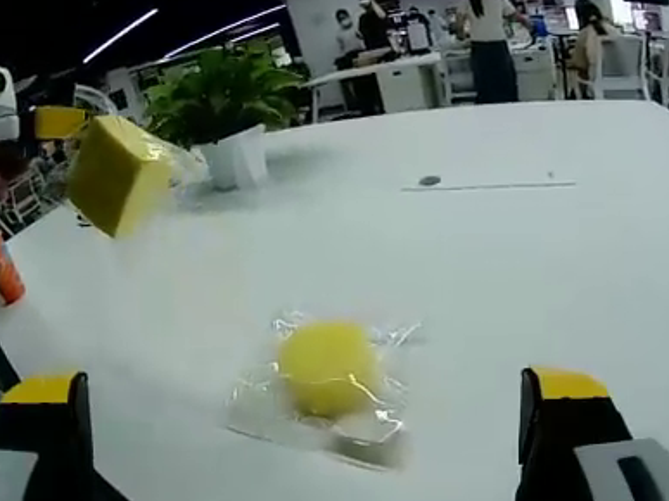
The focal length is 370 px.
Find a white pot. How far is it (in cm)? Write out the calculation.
Location: (235, 161)
Endpoints: (210, 170), (266, 152)
Size in pixels = √((266 - 210)² + (170 - 152)²) = 59 px
True size ≈ 13.8 cm
Distance = focal length × true size / size in pixels = 370 × 13.8 / 59 = 86.5 cm
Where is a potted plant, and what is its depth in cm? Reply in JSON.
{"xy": [220, 106], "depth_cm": 70.8}
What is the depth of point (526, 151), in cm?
60.5
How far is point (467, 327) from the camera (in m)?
0.294
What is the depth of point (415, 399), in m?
0.245
